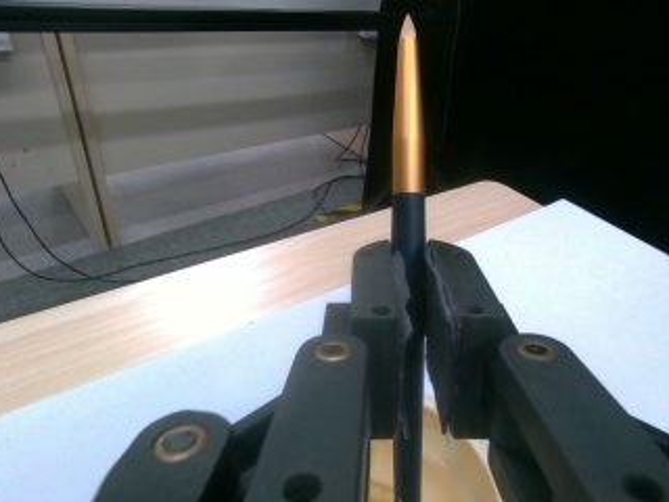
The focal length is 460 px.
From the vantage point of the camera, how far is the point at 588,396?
5.8cm

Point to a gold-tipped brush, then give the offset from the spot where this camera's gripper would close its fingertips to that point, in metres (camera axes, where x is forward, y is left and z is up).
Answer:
(406, 134), offset (-0.027, 0.004, 0.029)

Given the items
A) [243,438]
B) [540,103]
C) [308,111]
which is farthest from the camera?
[308,111]

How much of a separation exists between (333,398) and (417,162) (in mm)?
46

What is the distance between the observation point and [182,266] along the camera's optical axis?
4.795ft

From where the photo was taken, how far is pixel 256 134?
155.3 centimetres

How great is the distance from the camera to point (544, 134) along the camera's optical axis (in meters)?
1.068

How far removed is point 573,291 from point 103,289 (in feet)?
4.165

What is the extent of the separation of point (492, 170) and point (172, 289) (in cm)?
109.7

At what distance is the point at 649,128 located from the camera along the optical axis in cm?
84.0

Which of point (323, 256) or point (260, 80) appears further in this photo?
point (260, 80)

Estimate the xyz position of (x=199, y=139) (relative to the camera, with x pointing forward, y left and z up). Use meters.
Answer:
(1.434, 0.414, 0.346)

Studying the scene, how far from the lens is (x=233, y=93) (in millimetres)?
1424

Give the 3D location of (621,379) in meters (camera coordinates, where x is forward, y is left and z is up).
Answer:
(0.299, -0.199, -0.089)

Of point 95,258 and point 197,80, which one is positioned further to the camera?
point 95,258

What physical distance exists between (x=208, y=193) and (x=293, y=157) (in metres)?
0.423

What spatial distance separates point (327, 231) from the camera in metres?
0.454

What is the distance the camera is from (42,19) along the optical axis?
0.737 meters
